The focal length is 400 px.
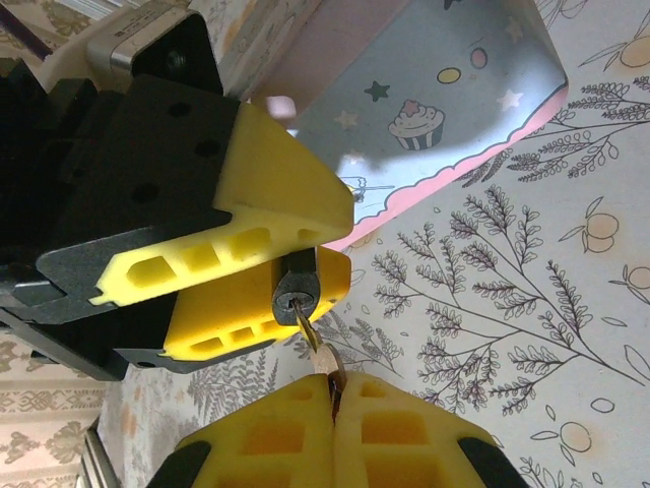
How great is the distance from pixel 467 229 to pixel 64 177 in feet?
0.48

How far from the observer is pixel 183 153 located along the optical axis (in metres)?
0.09

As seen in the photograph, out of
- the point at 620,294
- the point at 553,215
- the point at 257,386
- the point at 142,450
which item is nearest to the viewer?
the point at 620,294

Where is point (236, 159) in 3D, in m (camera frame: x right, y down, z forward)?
(-0.020, -0.018, 0.086)

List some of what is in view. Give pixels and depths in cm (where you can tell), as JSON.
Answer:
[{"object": "key", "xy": [310, 333]}, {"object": "padlock", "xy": [297, 289], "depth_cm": 10.8}]

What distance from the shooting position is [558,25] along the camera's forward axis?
156 millimetres

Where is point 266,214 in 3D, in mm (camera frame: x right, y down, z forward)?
(-13, -6, 86)

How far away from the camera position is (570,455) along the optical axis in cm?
12.7

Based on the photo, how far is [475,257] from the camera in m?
0.17

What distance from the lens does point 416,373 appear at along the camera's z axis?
0.586 ft

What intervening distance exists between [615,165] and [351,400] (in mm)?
122

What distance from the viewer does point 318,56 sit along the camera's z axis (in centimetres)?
11.1

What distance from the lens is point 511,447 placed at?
142 millimetres

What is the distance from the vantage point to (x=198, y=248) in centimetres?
8.8

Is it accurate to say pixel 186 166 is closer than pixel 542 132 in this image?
Yes

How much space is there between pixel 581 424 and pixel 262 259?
11.5 centimetres

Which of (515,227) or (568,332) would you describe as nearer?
(568,332)
